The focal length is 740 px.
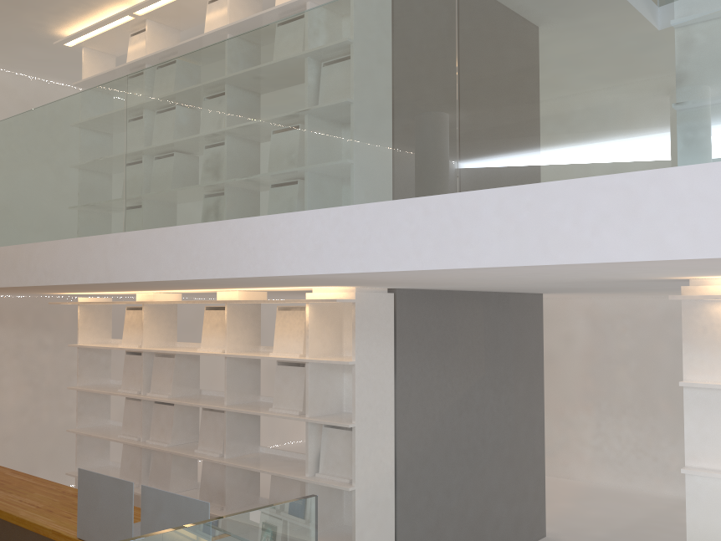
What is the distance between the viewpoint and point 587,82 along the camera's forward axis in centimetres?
205

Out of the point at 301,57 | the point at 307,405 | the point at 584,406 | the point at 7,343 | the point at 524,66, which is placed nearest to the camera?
the point at 524,66

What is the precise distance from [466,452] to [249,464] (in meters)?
1.38

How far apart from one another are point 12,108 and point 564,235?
20.4 ft

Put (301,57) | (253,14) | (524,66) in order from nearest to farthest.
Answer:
(524,66), (301,57), (253,14)

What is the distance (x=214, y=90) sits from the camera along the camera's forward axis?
3.07m

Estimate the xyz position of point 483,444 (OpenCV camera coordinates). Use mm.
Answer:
(810, 1152, 4932)

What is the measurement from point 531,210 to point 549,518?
4730 millimetres

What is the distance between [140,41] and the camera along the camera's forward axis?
546cm

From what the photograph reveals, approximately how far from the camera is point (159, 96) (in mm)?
3311

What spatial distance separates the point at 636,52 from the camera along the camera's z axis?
1971 mm

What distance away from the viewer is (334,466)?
4091 mm

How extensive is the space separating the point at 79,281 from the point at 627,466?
18.5 feet

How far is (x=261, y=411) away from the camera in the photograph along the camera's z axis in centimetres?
436

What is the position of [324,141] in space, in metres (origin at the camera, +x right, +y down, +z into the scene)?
(-0.13, -0.46, 2.66)

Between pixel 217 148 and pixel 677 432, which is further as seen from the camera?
pixel 677 432

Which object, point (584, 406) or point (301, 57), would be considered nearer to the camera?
point (301, 57)

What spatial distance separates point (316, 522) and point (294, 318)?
184 centimetres

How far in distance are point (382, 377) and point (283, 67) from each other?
76.2 inches

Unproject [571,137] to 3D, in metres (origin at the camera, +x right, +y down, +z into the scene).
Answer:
(0.58, -0.37, 2.07)

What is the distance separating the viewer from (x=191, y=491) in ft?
16.8

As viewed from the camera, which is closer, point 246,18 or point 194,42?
point 246,18

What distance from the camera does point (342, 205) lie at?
260cm
